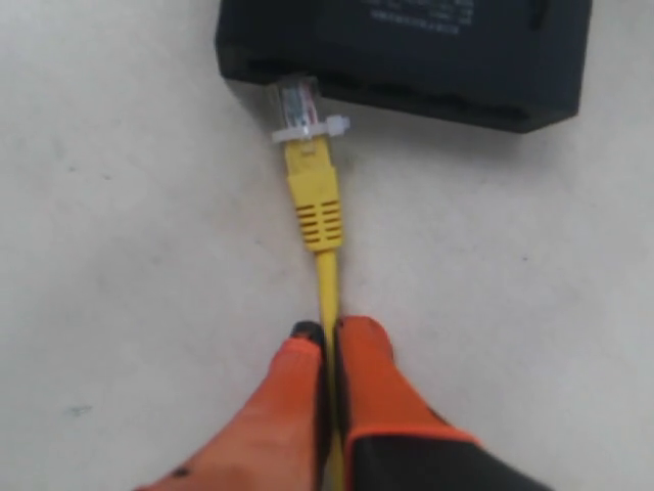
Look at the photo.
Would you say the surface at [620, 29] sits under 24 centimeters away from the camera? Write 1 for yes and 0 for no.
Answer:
1
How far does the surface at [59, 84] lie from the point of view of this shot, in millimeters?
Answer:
121 millimeters.
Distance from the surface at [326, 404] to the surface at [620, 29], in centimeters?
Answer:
That's roughly 14.0 centimeters.
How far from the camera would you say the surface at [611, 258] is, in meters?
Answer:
About 0.150 meters.
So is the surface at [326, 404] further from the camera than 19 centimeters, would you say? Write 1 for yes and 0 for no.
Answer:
0
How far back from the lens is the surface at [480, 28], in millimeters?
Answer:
Estimated at 112 millimeters.
